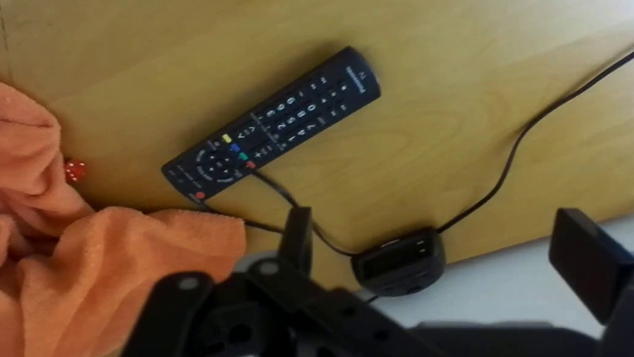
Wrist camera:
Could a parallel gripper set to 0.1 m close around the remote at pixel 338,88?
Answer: yes
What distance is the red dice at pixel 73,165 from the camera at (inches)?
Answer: roughly 17.0 in
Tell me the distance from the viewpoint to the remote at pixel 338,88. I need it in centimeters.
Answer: roughly 36.4 cm
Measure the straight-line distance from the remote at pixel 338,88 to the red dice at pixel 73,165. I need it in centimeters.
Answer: roughly 27.4 cm
